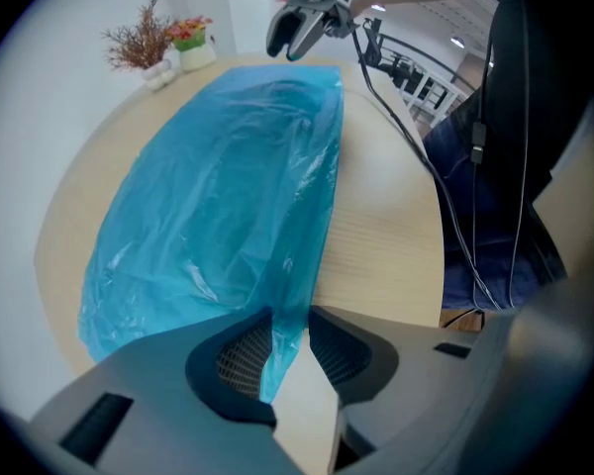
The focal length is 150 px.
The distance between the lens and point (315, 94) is 15 centimetres.
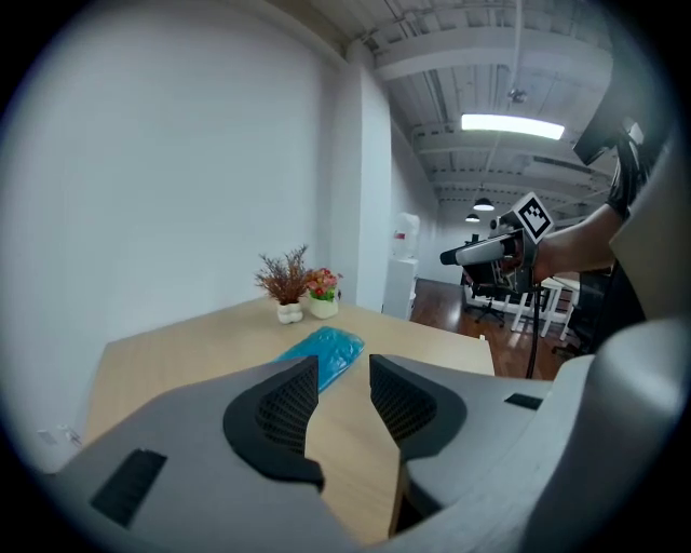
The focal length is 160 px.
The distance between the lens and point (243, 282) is 75 centimetres.
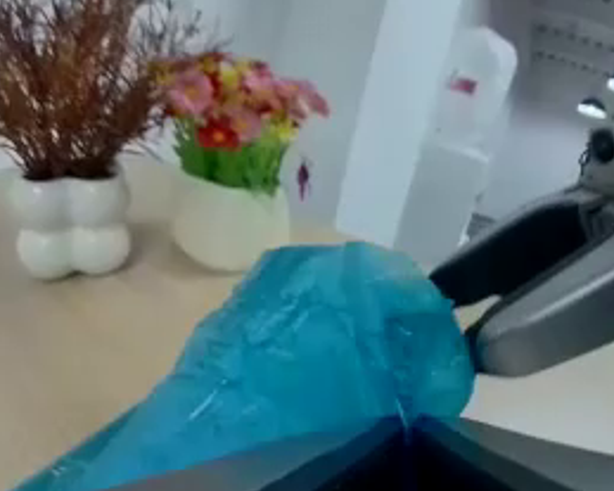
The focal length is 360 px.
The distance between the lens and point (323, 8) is 76 centimetres.
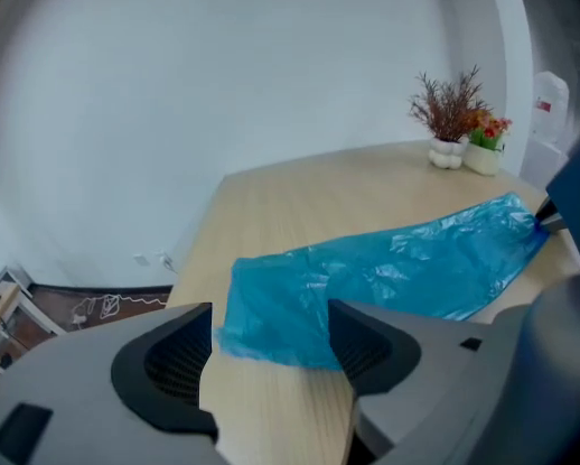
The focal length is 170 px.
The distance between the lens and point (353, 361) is 7 centimetres.
